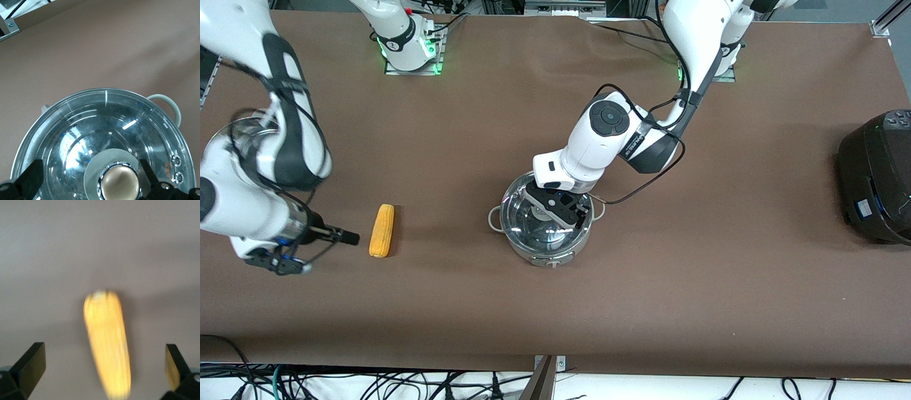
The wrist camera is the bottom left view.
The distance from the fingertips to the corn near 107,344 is 11 cm.
